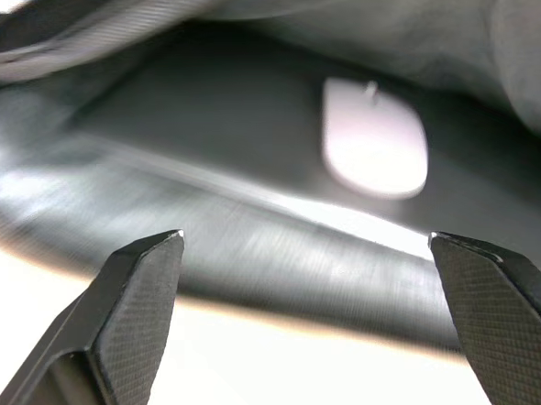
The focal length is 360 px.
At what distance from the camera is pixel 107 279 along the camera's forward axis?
0.070m

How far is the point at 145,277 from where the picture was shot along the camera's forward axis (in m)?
0.075

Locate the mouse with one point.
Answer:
(375, 139)

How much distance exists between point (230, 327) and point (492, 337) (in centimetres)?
9.0

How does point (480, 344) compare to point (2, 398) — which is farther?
point (480, 344)

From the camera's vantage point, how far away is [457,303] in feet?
0.294

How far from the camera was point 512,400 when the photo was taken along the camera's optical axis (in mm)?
68

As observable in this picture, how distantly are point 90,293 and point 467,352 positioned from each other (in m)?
0.085

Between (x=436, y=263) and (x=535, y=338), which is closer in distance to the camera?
(x=535, y=338)

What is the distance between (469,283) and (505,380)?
2.1 centimetres

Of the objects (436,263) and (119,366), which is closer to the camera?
(119,366)

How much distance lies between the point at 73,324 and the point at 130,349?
1.2 cm

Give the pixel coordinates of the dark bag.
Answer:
(254, 254)

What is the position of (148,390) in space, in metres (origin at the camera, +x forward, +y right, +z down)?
(0.074, -0.025, 0.039)

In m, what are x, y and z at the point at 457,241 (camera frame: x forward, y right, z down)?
(0.091, 0.048, 0.010)

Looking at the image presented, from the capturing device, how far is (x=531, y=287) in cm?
6.6

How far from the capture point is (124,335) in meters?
0.065

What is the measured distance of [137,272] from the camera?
0.237ft

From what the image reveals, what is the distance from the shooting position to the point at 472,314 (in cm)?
8.2
